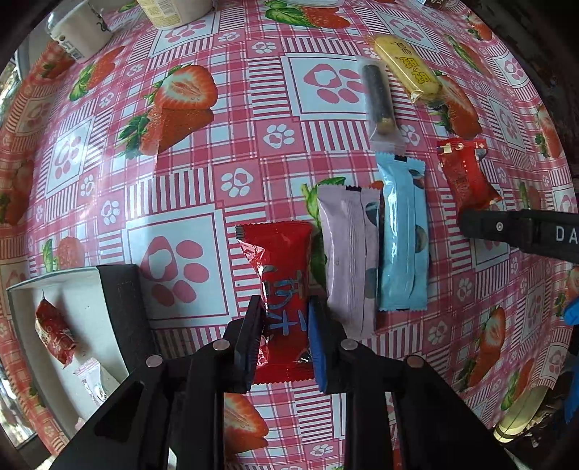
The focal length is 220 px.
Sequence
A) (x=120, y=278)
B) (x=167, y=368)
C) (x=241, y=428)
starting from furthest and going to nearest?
(x=241, y=428), (x=120, y=278), (x=167, y=368)

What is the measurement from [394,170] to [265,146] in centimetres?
8.2

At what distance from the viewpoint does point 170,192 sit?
0.126m

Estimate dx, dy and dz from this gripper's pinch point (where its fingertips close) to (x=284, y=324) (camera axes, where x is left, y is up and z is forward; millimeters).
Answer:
(0, -5, -23)

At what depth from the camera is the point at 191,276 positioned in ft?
0.416

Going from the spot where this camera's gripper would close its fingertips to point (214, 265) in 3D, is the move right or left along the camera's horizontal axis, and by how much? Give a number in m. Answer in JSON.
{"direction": "left", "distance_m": 0.041}

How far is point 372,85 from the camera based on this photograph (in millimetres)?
121

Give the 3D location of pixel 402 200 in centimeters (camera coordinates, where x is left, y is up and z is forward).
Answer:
(-7.0, 2.7, 11.6)

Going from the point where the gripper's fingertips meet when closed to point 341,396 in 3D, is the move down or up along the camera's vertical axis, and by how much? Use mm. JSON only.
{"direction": "down", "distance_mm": 71}

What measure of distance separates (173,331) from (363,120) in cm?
19.4

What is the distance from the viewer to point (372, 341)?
12.9cm

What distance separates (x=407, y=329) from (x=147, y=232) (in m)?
0.186

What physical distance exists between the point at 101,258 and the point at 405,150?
9.11 inches

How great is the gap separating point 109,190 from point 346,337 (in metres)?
0.178

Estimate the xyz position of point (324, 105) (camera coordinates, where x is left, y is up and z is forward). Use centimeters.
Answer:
(-2.8, 9.8, 13.1)

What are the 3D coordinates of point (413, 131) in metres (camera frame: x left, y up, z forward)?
(-0.099, 0.088, 0.133)

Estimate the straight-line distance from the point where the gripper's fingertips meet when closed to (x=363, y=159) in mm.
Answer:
105

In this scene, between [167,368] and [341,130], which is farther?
[341,130]

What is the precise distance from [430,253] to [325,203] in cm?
8.4

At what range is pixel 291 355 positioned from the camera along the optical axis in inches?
4.24

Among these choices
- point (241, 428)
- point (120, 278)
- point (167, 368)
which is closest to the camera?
point (167, 368)

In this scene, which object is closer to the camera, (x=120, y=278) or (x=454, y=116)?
(x=120, y=278)

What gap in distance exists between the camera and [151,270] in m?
0.125

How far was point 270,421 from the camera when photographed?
0.126 m

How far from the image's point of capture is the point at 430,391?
4.9cm

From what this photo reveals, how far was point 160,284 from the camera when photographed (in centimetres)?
12.5

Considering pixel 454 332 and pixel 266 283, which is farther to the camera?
pixel 454 332
